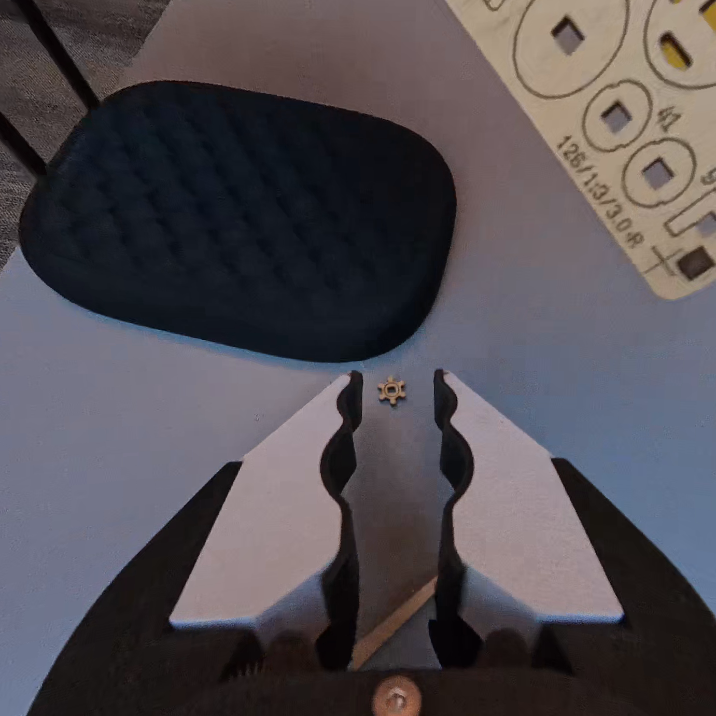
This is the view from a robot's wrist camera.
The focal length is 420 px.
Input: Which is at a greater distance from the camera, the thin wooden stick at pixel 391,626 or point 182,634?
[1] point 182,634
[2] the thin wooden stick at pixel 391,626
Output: 2
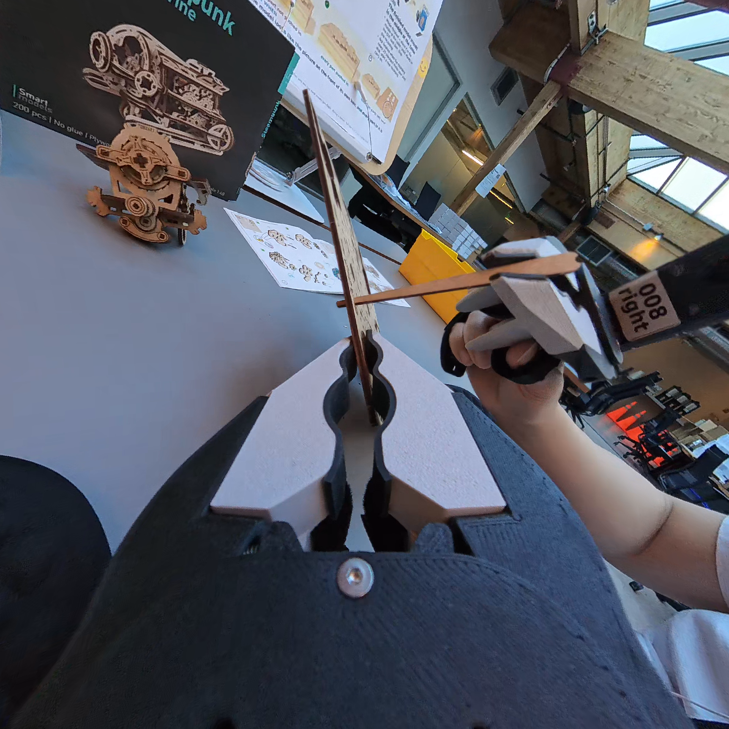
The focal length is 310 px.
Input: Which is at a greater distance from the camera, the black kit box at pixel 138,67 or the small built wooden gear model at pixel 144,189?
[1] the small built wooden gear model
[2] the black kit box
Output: 2
